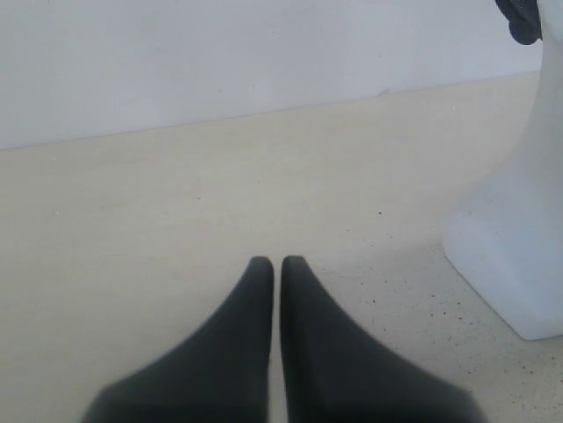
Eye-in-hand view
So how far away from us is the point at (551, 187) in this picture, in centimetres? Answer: about 29.7 cm
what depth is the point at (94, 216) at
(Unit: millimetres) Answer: about 485 mm
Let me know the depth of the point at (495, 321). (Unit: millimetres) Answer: about 334 mm
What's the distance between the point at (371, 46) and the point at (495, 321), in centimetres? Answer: about 47.7 cm
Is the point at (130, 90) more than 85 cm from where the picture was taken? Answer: no
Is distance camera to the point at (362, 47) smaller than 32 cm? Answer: no
